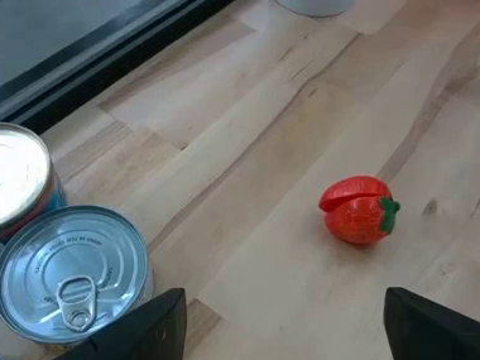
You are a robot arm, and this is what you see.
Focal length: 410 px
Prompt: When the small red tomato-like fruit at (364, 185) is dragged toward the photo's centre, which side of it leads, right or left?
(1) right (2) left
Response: (2)

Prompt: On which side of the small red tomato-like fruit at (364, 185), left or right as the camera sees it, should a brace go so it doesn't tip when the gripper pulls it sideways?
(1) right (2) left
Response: (2)

